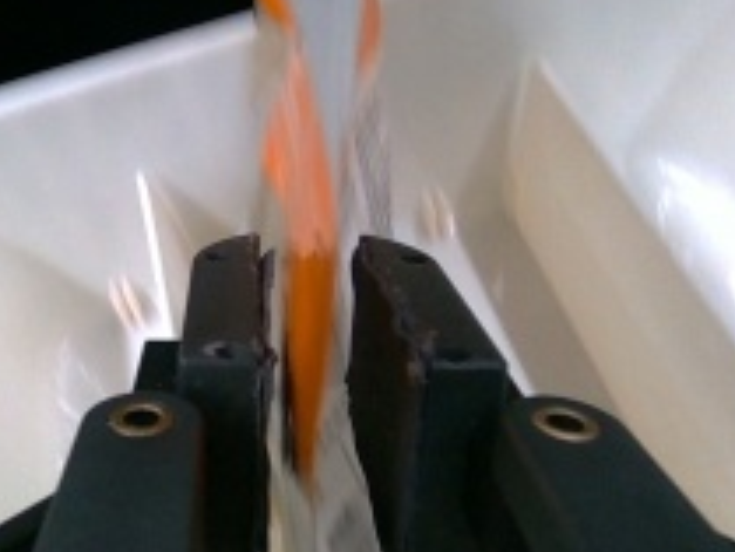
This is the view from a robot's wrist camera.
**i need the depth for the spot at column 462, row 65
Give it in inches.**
8.0 inches

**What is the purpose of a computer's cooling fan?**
A cooling fan moves air through a computer to carry heat away from its components.

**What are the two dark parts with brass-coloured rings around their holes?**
They are the jaws of a gripper.

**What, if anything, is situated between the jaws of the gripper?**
A thin, flexible-looking item coloured orange, white and grey, resembling a packet, is between the jaws.

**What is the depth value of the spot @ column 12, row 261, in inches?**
8.0 inches

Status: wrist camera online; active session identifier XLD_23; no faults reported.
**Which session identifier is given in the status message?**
XLD_23

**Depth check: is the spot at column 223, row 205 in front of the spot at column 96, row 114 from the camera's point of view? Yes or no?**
no

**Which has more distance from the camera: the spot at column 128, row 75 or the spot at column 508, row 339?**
the spot at column 508, row 339

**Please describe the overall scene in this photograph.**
A dark two-jawed gripper is seen from close up, with a thin orange, white and grey item between its jaws. Behind it are smooth, glossy white surfaces with raised edges, and the upper left corner is black. Parts of the image are blurred.

